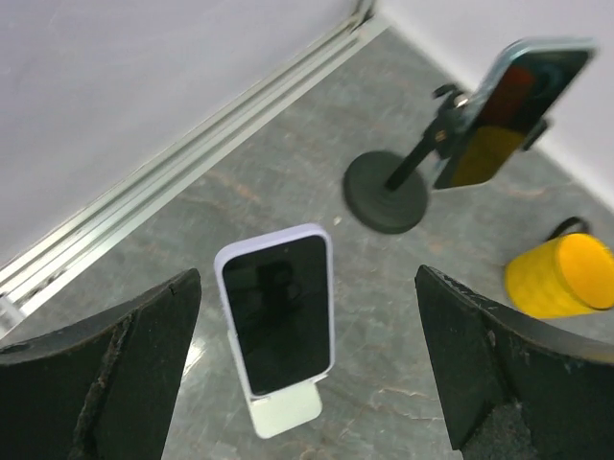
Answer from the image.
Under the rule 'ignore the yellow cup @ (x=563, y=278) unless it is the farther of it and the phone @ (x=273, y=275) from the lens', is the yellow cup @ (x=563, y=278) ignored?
No.

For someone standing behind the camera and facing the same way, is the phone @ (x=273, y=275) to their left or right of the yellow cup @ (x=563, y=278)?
Left.

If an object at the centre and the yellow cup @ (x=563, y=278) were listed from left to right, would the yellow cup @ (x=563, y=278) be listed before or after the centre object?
After.

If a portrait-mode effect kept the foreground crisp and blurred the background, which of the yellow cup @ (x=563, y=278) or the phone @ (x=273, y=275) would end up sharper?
The phone.

